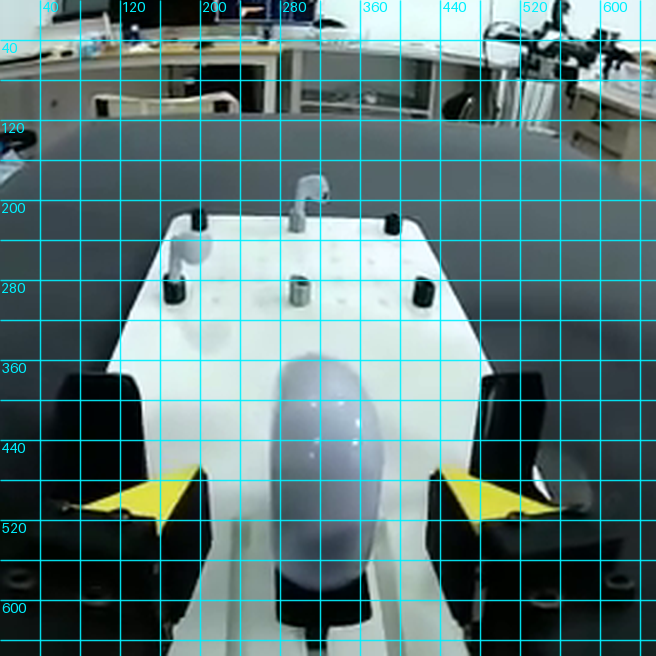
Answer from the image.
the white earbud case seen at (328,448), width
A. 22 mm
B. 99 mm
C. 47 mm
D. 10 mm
A

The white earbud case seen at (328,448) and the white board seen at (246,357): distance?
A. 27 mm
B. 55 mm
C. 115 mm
C

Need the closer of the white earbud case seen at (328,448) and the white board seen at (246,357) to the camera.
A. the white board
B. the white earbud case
B

